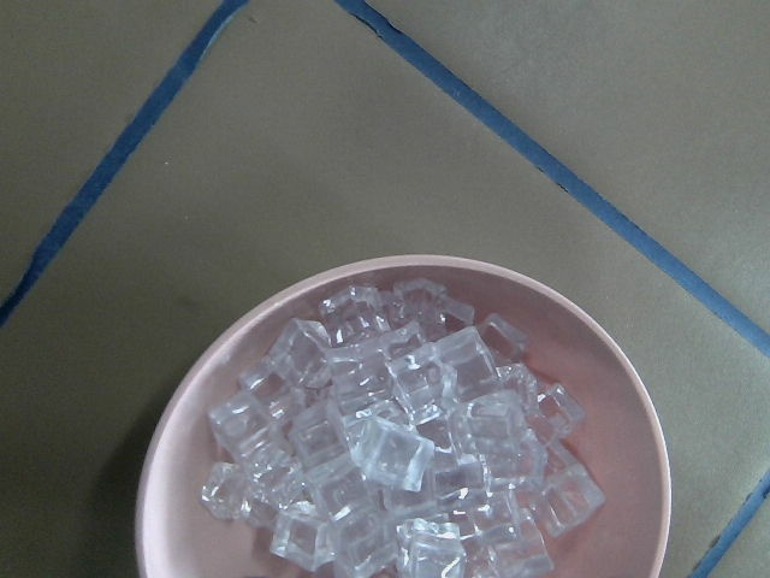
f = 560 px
Width-wise, the ice at pixel (391, 454) comes in at 3 cm.
